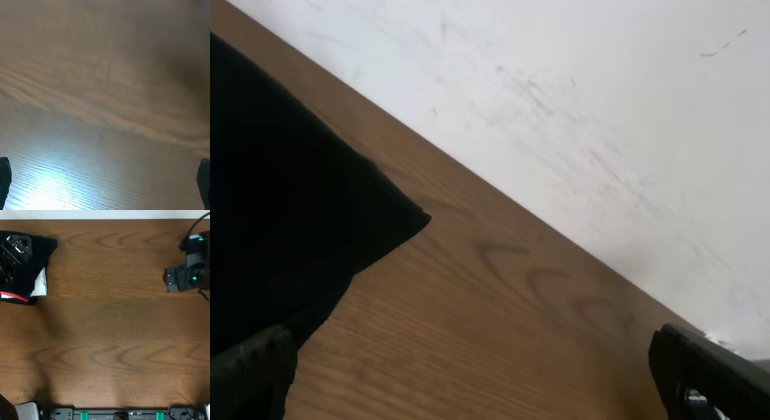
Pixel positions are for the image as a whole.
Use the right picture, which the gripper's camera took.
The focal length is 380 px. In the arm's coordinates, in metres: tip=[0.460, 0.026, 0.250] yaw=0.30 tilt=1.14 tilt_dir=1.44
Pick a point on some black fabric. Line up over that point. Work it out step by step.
Black fabric: pixel (216, 221)
Going straight down, the gripper lands at: (225, 392)
Error right in the picture: about -0.048 m
Error up in the picture: about 0.089 m
Picture right, in the arm's axes = (cos(yaw), sin(yaw)) = (cos(0.30), sin(0.30)) = (0.955, 0.296)
Picture up, in the arm's axes = (-sin(yaw), cos(yaw)) = (-0.296, 0.955)
Move = error right * picture right + error up * picture up = -0.048 * (0.955, 0.296) + 0.089 * (-0.296, 0.955) = (-0.072, 0.071) m
Target = tip + move = (0.460, 0.026) + (-0.072, 0.071) = (0.388, 0.097) m
Distance to move = sqrt((-0.072)^2 + 0.071^2) = 0.101 m
Lined up already (within 0.02 m)? 0.101 >= 0.02, so no
